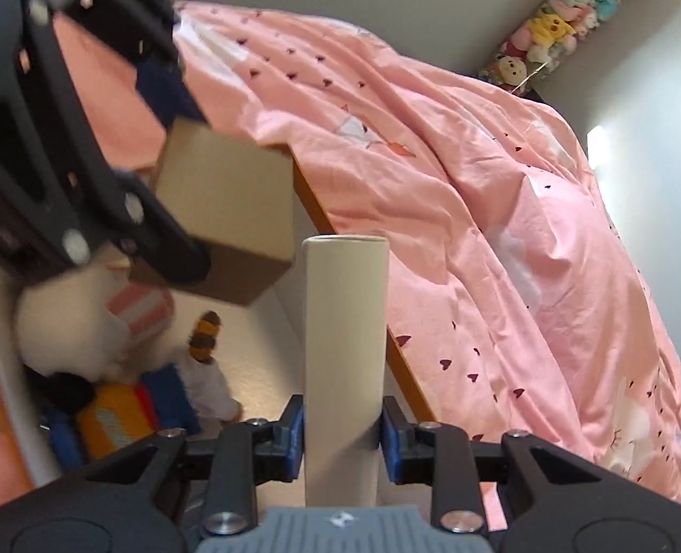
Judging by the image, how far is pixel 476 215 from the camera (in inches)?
21.60

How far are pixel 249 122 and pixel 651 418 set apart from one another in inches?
27.32

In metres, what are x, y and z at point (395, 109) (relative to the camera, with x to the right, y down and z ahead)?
(0.075, -0.235, 0.529)

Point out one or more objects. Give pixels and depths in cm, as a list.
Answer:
- plush doll [126,411]: 20.5 cm
- striped soft toy [137,309]: 22.2 cm
- flat white case [344,347]: 11.5 cm

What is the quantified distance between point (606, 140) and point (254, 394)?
6.366 feet

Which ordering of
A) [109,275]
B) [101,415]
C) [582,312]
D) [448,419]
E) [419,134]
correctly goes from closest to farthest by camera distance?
[101,415] → [109,275] → [448,419] → [582,312] → [419,134]

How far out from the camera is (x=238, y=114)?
34.4cm

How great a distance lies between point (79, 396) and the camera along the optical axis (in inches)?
7.52

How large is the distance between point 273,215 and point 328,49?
0.45 metres

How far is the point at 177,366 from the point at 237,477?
0.19 m

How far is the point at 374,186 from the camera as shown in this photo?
411 mm

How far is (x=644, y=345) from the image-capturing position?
49.6cm

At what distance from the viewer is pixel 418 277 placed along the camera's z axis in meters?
0.42

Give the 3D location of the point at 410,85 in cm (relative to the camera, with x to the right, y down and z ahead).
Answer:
(10.9, -30.7, 58.8)

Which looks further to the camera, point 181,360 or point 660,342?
point 660,342

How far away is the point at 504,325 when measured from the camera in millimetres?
467

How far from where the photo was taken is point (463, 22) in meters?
1.52

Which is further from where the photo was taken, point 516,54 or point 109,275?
point 516,54
